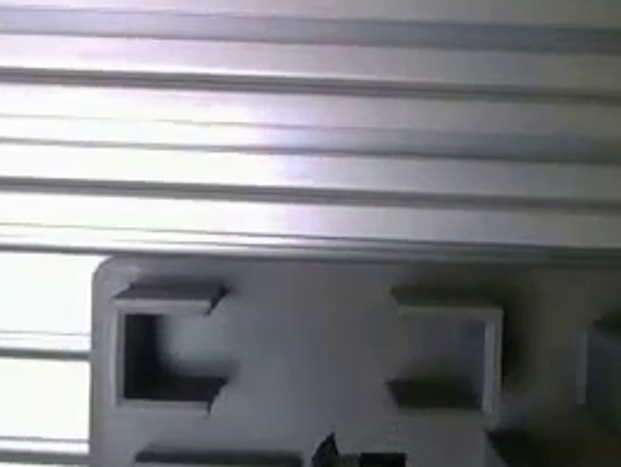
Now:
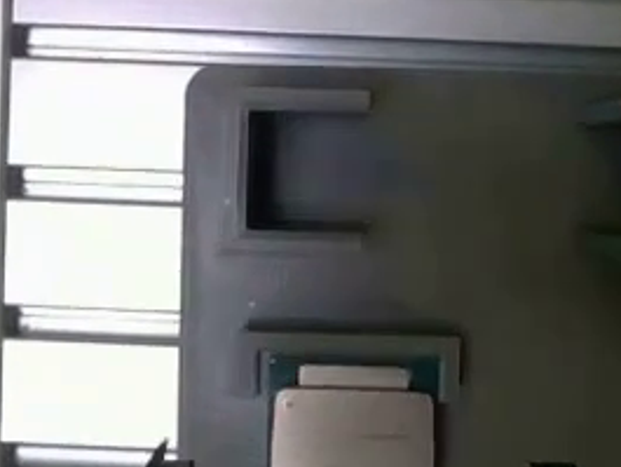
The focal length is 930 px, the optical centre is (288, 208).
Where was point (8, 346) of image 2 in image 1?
out of view
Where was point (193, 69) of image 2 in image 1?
[100, 258]
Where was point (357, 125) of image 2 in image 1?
[223, 303]
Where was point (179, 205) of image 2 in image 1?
[89, 360]
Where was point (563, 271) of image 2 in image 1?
[379, 414]
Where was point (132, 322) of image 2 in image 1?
[56, 444]
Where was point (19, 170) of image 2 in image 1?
out of view
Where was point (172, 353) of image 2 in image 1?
out of view
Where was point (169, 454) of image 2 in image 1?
out of view
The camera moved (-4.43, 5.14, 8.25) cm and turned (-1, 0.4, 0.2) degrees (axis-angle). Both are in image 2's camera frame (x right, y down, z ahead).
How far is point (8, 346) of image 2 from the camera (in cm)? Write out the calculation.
In image 1: out of view, so can't triangulate
Estimated depth ≈ 26.3 cm
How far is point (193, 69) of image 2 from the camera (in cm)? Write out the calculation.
In image 1: (100, 258)
Lens distortion: small
Without the rotation = (100, 258) rotated by (1, -0.4, -0.2) degrees = (94, 242)
Shift in y = 242 - 69 = 173 px
Pixels from centre = 242 - 208 = 34 px
Depth = (focal length · move down - pixels from centre · move ahead) / shift = (930 · 5.14 - 34 · 8.25) / 173 = (4780.2 - 280.5) / 173 = 4499.7 / 173 = 26.0 cm
